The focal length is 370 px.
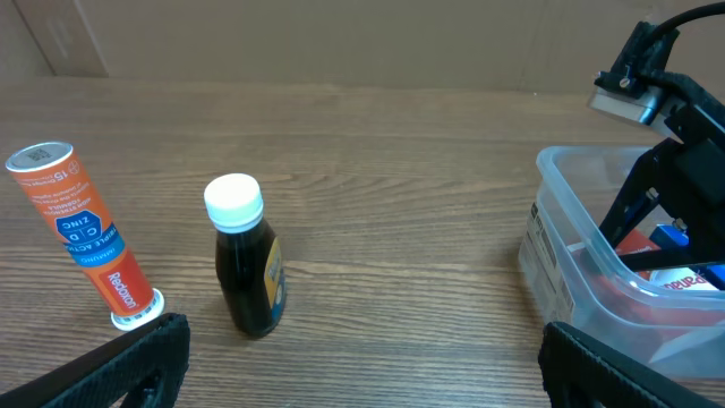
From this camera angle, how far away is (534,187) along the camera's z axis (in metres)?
0.39

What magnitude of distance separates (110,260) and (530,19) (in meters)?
0.57

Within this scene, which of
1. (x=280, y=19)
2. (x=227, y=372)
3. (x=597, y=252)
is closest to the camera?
(x=597, y=252)

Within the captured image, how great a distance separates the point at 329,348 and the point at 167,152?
31.8cm

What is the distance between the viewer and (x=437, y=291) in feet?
0.94

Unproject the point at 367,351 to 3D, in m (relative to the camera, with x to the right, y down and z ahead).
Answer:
(0.002, 0.099, 0.248)

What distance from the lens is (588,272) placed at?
205 millimetres

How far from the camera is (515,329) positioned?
26.3cm

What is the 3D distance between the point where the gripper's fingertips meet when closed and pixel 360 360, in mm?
163

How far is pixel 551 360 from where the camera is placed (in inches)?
3.56

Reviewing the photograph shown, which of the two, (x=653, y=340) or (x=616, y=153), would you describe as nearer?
(x=653, y=340)

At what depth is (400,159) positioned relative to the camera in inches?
16.83

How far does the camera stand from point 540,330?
0.26 meters

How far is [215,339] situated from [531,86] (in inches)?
22.22

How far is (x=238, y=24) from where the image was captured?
532mm

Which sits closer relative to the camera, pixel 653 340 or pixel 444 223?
pixel 653 340

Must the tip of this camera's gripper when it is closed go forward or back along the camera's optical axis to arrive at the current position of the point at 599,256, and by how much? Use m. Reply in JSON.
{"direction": "forward", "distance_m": 0.097}

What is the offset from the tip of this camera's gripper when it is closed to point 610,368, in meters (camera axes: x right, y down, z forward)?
(0.047, -0.003, -0.026)

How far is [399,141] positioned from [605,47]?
13.91 inches

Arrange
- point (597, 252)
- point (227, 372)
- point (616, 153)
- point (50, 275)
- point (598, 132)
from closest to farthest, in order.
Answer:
point (597, 252) < point (227, 372) < point (616, 153) < point (50, 275) < point (598, 132)

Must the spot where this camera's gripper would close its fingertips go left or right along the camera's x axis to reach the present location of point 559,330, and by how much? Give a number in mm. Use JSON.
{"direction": "right", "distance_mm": 48}

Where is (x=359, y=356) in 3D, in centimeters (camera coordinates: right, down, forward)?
(-0.3, 10.1, 24.5)

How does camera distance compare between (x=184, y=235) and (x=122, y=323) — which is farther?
(x=184, y=235)

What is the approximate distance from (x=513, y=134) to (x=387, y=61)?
0.714 feet

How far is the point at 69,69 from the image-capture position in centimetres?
58.8

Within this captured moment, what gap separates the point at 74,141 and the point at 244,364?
39.0 cm

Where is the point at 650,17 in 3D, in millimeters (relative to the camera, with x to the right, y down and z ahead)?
(399, -261, 506)
